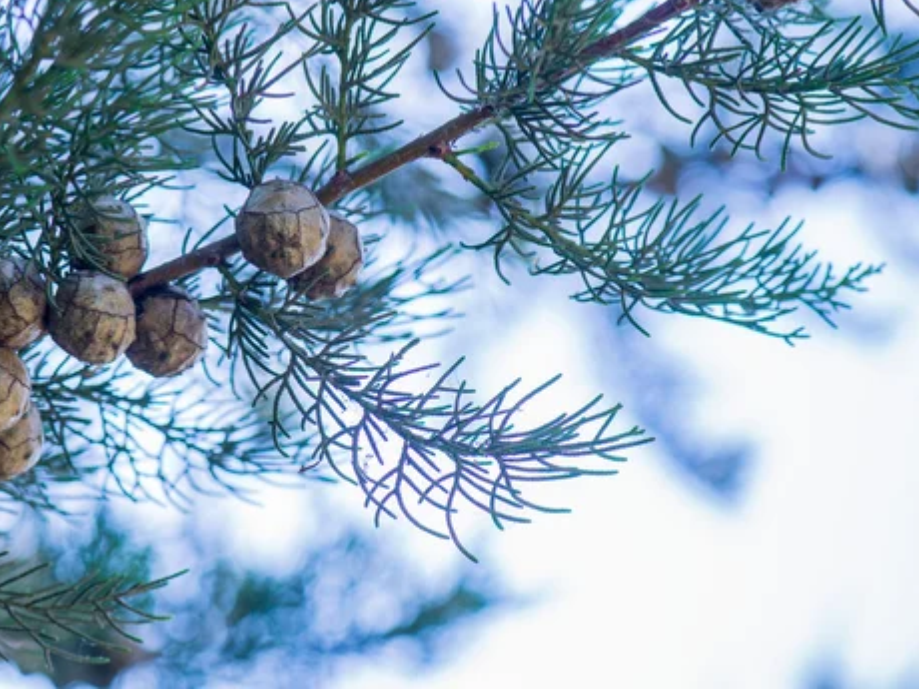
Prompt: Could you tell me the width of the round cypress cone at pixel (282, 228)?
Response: about 1.1 inches

